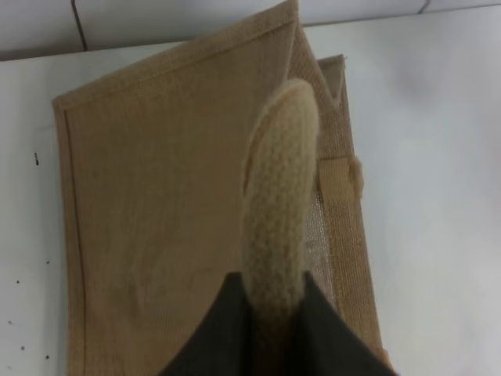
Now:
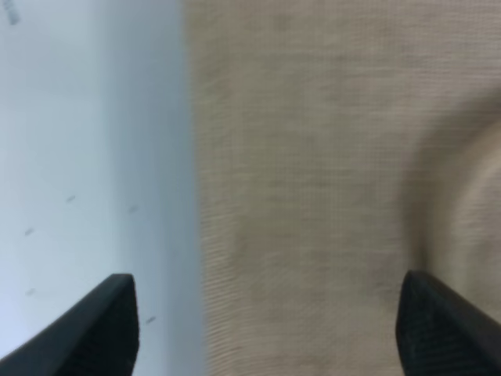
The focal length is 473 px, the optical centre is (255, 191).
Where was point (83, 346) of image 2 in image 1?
on the gripper
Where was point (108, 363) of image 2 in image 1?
on the gripper
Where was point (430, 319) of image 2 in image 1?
on the gripper
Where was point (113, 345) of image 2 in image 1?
on the gripper
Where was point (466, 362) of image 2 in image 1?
on the gripper
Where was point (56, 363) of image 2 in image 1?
on the gripper
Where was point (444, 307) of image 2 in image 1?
on the gripper
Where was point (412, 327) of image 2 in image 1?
on the gripper
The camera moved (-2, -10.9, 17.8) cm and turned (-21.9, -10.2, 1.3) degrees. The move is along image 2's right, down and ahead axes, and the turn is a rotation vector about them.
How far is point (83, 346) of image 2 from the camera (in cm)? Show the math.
Match in image 1: it moves with the camera, so can't triangulate
Depth by eye ≈ 9.0 cm
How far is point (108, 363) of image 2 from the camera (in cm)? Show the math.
Match in image 1: it moves with the camera, so can't triangulate
Depth by eye ≈ 10.3 cm
